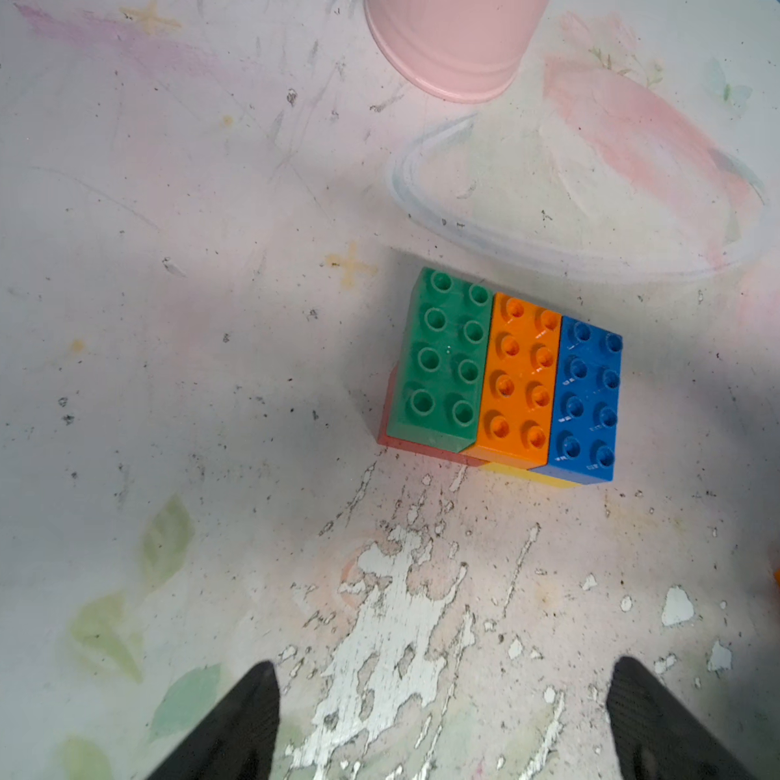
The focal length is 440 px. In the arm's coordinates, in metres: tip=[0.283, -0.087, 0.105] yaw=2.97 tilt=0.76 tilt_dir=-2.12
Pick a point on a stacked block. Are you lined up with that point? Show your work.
Stacked block: pixel (509, 377)
Going straight down, the gripper lands at: (368, 597)
Offset right in the image ≈ 0.046 m
Offset up in the image ≈ 0.081 m
Image right, in the arm's axes = (cos(yaw), sin(yaw)) = (cos(2.97), sin(2.97)) = (-0.985, 0.171)
Image up, in the arm's axes = (-sin(yaw), cos(yaw)) = (-0.171, -0.985)
Move = offset right × image right + offset up × image up = 0.046 × (-0.985, 0.171) + 0.081 × (-0.171, -0.985) = (-0.059, -0.072) m
New position = tip + move = (0.283, -0.087) + (-0.059, -0.072) = (0.224, -0.159) m
Length of the move = √((-0.059)² + (-0.072)²) = 0.093 m
Lined up (within 0.02 m)? 0.093 ≥ 0.02, so no
